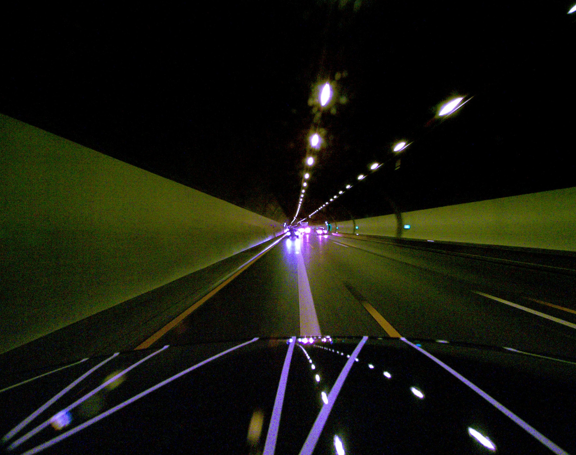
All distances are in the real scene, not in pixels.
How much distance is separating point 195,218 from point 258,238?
12.8 meters

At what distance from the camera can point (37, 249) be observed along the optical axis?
329 centimetres

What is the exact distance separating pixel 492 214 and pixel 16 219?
20.1 m

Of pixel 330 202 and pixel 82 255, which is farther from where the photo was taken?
pixel 330 202

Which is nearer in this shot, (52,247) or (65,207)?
(52,247)

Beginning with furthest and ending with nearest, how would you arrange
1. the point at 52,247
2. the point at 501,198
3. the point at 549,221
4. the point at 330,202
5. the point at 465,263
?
the point at 330,202 > the point at 501,198 > the point at 549,221 > the point at 465,263 > the point at 52,247

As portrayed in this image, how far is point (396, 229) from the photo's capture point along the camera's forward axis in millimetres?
26925

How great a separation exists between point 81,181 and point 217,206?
6.42 metres

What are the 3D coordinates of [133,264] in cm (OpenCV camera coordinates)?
(-359, 86, 503)

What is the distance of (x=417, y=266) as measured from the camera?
8881 mm

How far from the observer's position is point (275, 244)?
21.9m

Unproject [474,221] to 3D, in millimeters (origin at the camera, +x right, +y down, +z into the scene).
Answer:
(13481, -408, 14983)

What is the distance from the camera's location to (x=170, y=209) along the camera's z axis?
661cm

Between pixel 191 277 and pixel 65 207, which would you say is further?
pixel 191 277

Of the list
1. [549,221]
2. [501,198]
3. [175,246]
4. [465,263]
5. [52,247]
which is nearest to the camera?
[52,247]

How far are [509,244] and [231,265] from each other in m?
16.0

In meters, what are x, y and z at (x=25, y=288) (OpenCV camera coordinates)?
(-3.67, 0.86, 3.07)

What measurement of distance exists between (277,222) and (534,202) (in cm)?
3568

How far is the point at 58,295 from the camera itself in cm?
343

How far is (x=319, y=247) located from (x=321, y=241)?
706cm

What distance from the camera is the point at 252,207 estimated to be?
56.6 ft

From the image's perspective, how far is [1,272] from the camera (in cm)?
287

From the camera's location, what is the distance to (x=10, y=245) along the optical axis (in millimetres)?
2985
